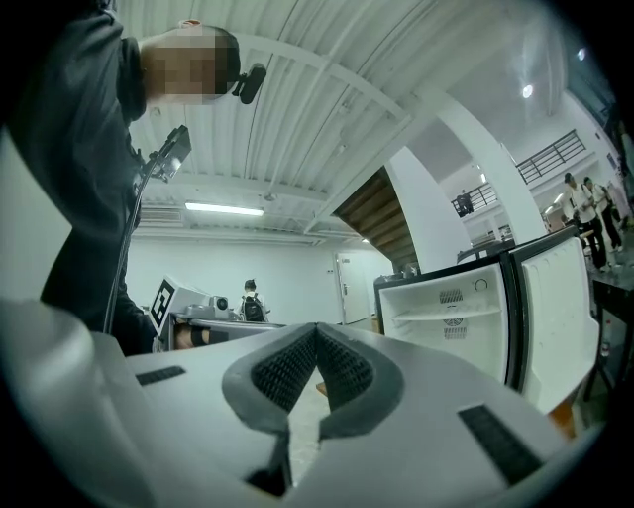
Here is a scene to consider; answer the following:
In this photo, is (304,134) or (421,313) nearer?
(421,313)

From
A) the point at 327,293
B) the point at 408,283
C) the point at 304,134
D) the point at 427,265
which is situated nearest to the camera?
the point at 408,283

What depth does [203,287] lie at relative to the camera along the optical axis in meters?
2.828

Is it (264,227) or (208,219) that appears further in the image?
(264,227)

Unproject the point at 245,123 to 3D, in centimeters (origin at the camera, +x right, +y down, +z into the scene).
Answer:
(-80.3, -142.8, 124.4)

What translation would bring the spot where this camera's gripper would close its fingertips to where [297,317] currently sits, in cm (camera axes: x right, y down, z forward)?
(-51.1, 162.6, 352.3)

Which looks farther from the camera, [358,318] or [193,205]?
[358,318]

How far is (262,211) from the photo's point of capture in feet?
7.655

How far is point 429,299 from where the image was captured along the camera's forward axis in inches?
20.66

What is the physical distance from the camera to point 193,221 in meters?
2.763

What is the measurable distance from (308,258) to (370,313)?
2.898m

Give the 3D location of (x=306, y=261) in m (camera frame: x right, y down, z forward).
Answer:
(-0.314, 0.246, 4.132)

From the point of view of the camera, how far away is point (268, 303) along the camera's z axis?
339.9 centimetres

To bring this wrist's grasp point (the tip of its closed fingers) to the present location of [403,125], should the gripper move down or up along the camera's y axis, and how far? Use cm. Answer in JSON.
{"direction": "up", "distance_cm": 143.2}

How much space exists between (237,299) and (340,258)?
3.120 m

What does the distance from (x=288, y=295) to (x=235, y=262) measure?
5.053ft

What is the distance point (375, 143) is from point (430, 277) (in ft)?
6.229

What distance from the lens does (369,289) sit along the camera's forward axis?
4945 millimetres

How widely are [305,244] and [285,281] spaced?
1.188 metres

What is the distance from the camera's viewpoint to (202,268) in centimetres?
290.4

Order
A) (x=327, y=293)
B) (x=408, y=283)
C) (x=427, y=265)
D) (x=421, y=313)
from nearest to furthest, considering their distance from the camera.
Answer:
(x=408, y=283) < (x=421, y=313) < (x=427, y=265) < (x=327, y=293)

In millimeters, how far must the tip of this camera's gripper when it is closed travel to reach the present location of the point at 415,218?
1743

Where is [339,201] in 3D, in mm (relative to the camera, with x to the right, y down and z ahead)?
(386, -914, 2590)

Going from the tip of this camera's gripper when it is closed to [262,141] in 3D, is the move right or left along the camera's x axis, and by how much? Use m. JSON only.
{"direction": "left", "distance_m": 0.678}

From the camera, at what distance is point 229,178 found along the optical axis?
1.921 m

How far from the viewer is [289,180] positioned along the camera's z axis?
2.254 meters

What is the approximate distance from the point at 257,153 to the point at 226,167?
0.508 meters
